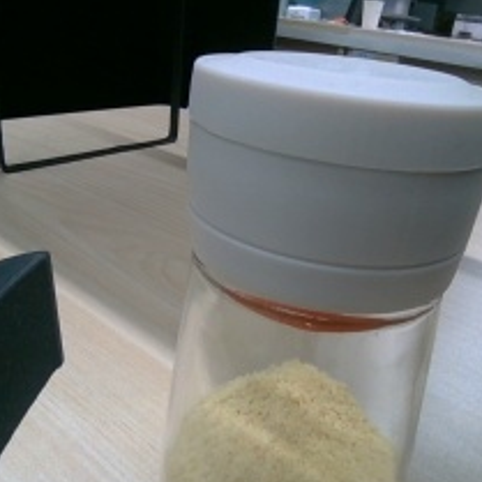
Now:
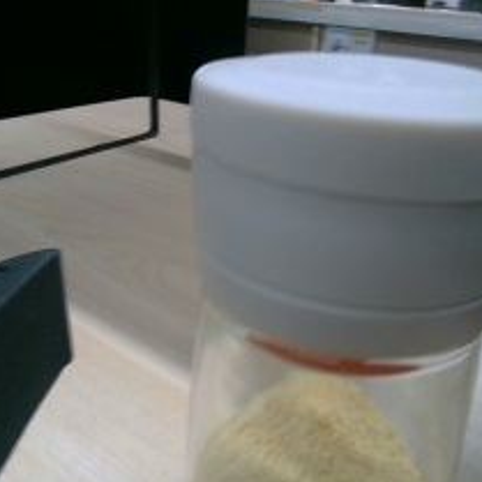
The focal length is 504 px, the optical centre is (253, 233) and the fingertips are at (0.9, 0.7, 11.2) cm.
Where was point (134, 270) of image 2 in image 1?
[141, 263]
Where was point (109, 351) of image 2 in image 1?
[111, 334]
